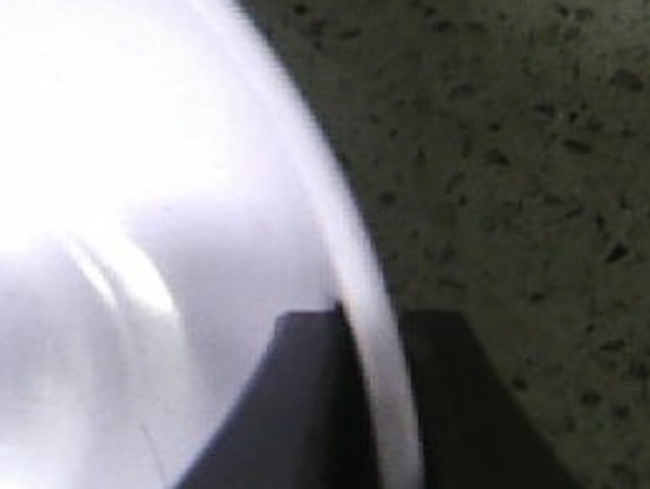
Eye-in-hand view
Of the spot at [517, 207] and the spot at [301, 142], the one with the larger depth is the spot at [517, 207].
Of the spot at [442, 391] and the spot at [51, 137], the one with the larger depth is the spot at [51, 137].
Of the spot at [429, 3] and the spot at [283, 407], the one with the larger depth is the spot at [429, 3].
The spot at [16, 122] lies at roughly 15.2 centimetres from the camera.
